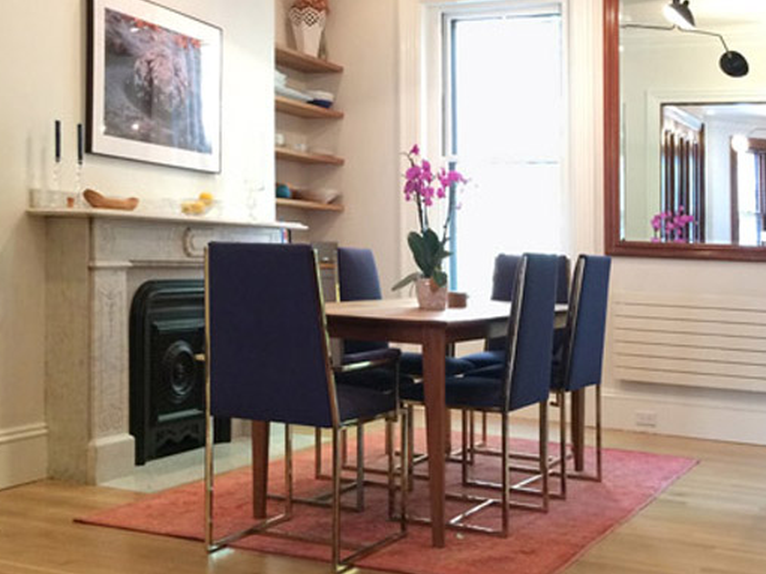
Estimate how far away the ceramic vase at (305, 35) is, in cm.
649.2
